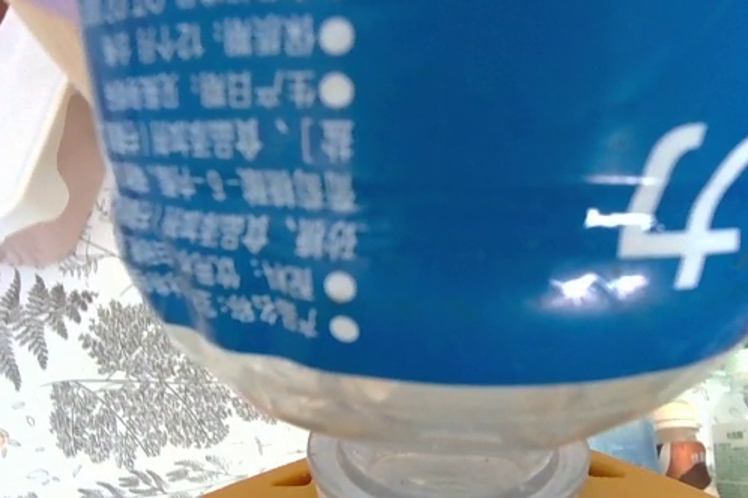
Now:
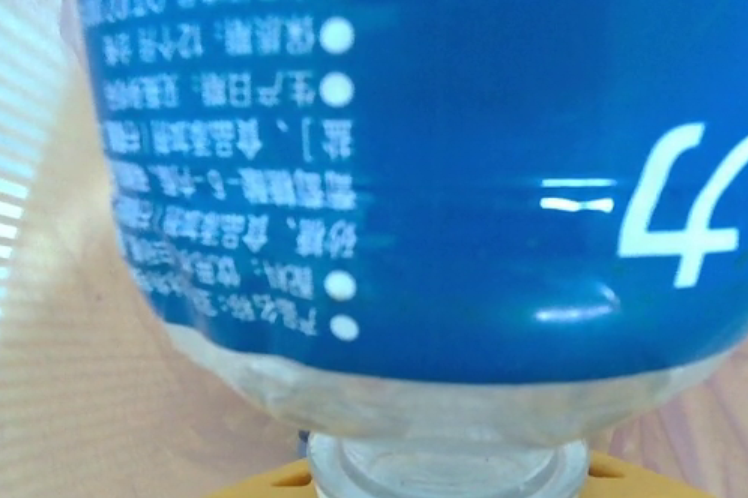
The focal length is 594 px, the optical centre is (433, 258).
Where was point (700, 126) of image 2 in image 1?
moved
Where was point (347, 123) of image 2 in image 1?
moved
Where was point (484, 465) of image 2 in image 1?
moved
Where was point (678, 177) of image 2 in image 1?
moved
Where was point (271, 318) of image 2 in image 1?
moved
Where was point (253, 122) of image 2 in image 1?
moved
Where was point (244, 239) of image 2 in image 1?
moved
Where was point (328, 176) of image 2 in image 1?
moved
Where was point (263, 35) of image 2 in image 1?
moved
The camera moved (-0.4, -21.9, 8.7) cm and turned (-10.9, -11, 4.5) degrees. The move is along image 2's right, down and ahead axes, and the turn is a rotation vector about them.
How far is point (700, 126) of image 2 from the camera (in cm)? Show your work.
Match in image 1: it moved, so can't triangulate
Estimated depth ≈ 4.9 cm
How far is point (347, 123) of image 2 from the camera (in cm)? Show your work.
Match in image 1: it moved, so can't triangulate
Estimated depth ≈ 4.6 cm
